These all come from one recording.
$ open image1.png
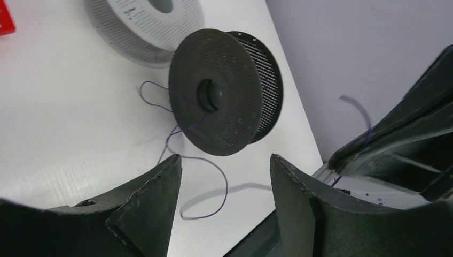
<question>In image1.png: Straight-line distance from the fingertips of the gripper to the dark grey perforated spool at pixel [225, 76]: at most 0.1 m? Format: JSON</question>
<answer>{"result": false}</answer>
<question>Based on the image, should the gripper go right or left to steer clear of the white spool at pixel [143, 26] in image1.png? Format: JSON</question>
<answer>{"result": "right"}</answer>
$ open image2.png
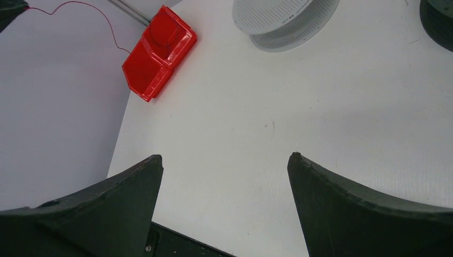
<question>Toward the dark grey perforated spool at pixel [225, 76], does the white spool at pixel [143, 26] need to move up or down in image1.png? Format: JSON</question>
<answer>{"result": "down"}</answer>
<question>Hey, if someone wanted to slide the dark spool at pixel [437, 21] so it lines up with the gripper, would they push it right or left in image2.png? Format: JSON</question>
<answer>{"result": "left"}</answer>
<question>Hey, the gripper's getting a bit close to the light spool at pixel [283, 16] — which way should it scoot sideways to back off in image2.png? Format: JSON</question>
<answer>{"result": "left"}</answer>
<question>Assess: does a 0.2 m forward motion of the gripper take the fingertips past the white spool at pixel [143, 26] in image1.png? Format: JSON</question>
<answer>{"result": false}</answer>
